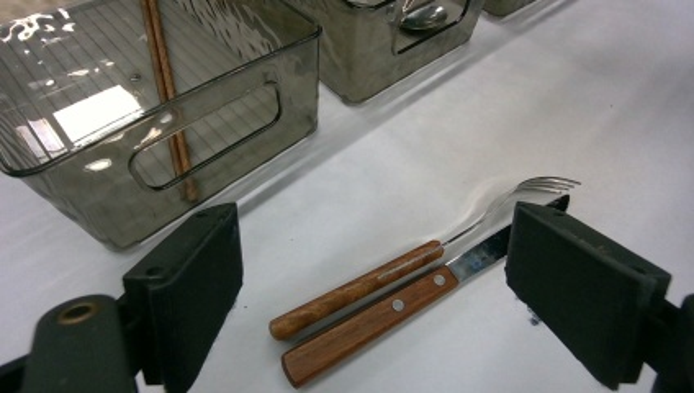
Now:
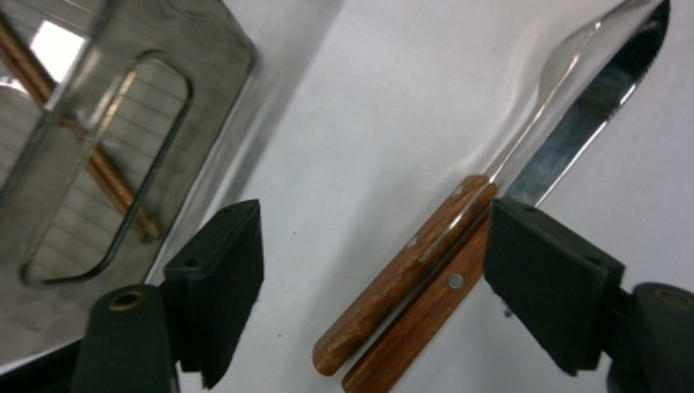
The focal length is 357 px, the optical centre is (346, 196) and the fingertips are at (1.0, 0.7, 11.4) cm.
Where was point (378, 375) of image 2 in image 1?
[317, 354]
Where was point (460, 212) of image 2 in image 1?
[417, 256]
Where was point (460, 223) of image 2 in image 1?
[414, 264]
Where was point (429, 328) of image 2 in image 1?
[368, 332]
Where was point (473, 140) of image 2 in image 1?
[437, 226]
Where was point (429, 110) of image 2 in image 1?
[413, 199]
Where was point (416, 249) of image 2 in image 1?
[379, 270]
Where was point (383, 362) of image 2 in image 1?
[324, 346]
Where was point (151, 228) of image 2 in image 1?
[191, 193]
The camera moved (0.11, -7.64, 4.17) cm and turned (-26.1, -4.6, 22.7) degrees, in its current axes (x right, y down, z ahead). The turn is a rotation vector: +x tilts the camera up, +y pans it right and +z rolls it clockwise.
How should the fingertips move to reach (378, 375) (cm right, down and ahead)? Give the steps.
In image 1: (317, 354)
Lens distortion: small
Corrected for the turn = (317, 354) rotated by (26.1, 4.6, -22.7) degrees = (374, 180)
Disparity in y = 180 - 375 = -195 px
Pixels from centre = 180 - 196 = -16 px
Depth = (focal length * move down - pixels from centre * move ahead) / disparity = (357 * (-7.64) - (-16) * 4.17) / (-195) = (-2727.48 - (-66.72)) / (-195) = -2660.76 / (-195) = 13.6 cm
Right of the camera = (x - centre x) * depth / focal length = (378 - 346) * 13.6 / 357 = 1.2 cm
Down from the camera = (y - centre y) * depth / focal length = (375 - 196) * 13.6 / 357 = 6.8 cm
From the fingertips = (right, down, depth) - fingertips = (1.2, 6.8, 13.6) - (1.0, 0.7, 11.4) = (0.2, 6.1, 2.2) cm
Would the fingertips close on that exact spot? no
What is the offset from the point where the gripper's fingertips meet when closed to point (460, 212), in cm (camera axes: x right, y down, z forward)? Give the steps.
In image 1: (417, 256)
Lens distortion: small
Corrected for the turn = (417, 256) rotated by (26.1, 4.6, -22.7) degrees = (437, 52)
Disparity in y = 52 - 212 = -160 px
Pixels from centre = 52 - 196 = -144 px
Depth = (focal length * move down - pixels from centre * move ahead) / disparity = (357 * (-7.64) - (-144) * 4.17) / (-160) = (-2727.48 - (-600.48)) / (-160) = -2127 / (-160) = 13.3 cm
Right of the camera = (x - centre x) * depth / focal length = (460 - 346) * 13.3 / 357 = 4.2 cm
Down from the camera = (y - centre y) * depth / focal length = (212 - 196) * 13.3 / 357 = 0.6 cm
From the fingertips = (right, down, depth) - fingertips = (4.2, 0.6, 13.3) - (1.0, 0.7, 11.4) = (3.2, -0.1, 1.9) cm
Would the fingertips close on that exact spot? no
